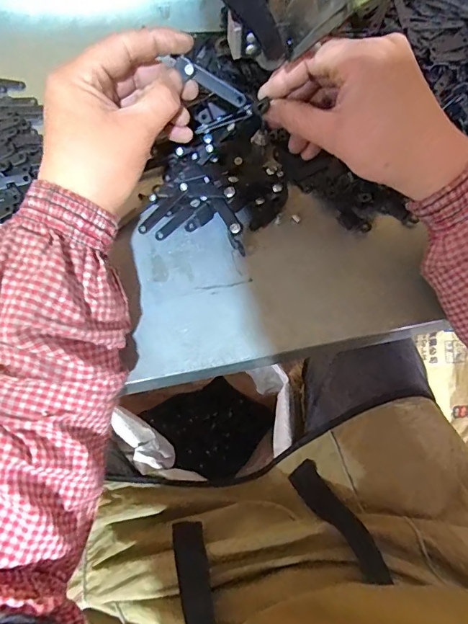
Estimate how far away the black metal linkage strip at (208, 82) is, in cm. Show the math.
Edges: (174, 59), (249, 104)
True size: about 5.7 cm
Size in pixels = sqrt((249 - 174)^2 + (104 - 59)^2) = 87 px
Focal length: about 430 px
Depth = focal length * true size / size in pixels = 430 * 5.7 / 87 = 28.2 cm
